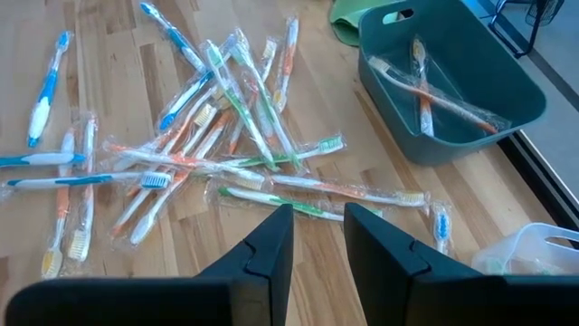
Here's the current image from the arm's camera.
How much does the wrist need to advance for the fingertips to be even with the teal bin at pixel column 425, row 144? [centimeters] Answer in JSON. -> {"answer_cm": 19.2}
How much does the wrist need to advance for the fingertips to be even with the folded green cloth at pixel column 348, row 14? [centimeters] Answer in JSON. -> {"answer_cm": 39.3}
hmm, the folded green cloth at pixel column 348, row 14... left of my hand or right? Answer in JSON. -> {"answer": "right"}
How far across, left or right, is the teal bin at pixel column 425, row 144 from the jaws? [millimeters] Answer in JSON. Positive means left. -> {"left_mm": -123}
